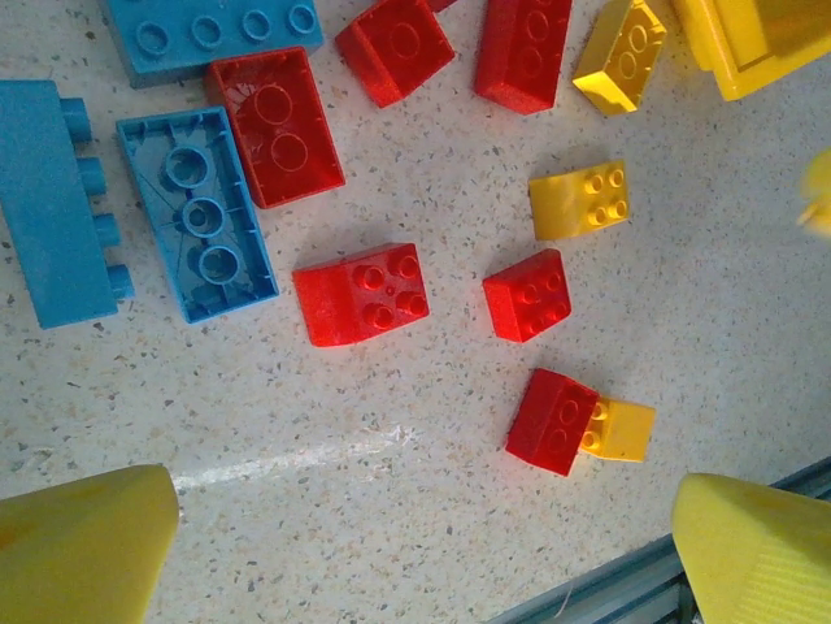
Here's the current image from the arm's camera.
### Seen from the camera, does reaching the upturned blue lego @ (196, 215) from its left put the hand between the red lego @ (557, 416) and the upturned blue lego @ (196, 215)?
no

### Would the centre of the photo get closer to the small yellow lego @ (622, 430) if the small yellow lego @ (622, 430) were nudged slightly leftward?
yes

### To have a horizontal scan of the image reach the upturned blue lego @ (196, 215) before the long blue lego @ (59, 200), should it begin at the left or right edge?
right

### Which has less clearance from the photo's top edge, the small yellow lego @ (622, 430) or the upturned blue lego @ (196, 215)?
the upturned blue lego

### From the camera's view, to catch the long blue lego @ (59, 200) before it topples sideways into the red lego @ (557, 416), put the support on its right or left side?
right

